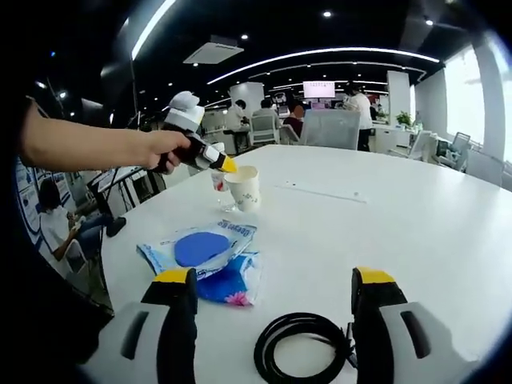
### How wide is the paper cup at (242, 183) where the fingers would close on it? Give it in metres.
0.060

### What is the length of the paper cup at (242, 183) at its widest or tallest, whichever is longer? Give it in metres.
0.094

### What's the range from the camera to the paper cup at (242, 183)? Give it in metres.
0.329

